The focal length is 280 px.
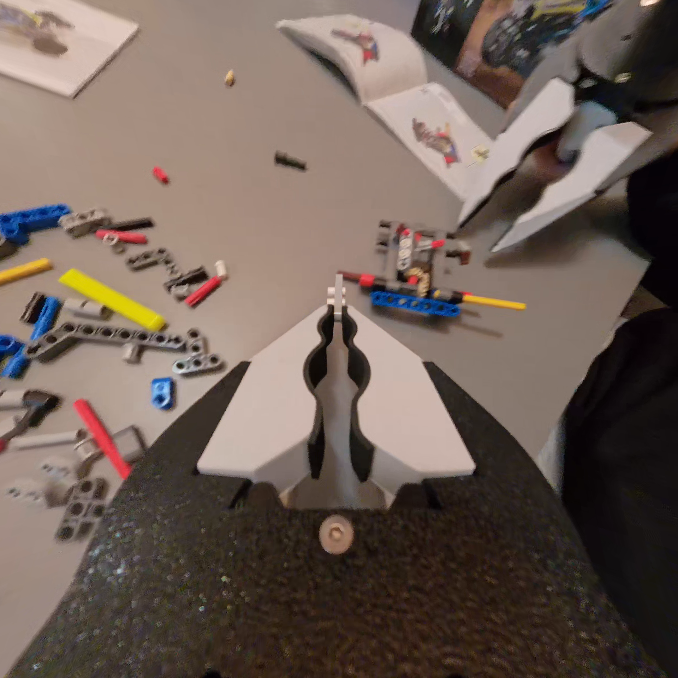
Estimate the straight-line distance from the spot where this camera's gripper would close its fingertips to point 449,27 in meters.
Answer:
0.381

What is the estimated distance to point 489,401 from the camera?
0.608ft

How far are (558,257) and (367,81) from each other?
0.793 feet

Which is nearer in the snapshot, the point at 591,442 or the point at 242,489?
the point at 242,489

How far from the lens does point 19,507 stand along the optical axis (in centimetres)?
11.6

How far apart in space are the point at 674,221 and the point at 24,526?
1.642ft

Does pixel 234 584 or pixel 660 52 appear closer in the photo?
pixel 234 584

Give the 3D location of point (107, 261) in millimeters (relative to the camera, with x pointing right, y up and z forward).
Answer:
(-131, 44, 161)

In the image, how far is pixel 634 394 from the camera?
0.207 metres

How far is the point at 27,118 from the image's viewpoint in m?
0.183

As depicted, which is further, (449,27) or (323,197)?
(449,27)

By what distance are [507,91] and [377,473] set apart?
1.433 ft

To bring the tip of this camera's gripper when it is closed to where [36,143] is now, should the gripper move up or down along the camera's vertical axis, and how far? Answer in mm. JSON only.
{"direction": "up", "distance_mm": 108}

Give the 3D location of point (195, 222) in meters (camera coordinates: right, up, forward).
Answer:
(-0.093, 0.075, 0.184)

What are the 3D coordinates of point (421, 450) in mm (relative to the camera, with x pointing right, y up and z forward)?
(20, -27, 68)

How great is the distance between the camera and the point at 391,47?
28.5 centimetres

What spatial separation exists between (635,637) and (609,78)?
317 millimetres

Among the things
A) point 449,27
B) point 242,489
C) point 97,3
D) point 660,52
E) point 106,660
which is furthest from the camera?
point 449,27

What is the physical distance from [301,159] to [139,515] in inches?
9.74

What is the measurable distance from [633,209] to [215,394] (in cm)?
42.0

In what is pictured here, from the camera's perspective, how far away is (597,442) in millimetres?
198

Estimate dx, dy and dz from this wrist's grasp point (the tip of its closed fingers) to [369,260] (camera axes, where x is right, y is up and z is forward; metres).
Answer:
(0.022, 0.042, 0.053)

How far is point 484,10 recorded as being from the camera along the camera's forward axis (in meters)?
0.286

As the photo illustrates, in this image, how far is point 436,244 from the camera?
0.630 feet

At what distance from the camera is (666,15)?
0.164 meters

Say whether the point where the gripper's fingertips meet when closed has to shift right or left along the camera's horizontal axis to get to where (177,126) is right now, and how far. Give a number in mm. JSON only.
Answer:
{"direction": "left", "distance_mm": 119}

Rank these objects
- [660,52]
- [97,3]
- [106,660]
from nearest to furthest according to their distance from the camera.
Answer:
[106,660] → [660,52] → [97,3]
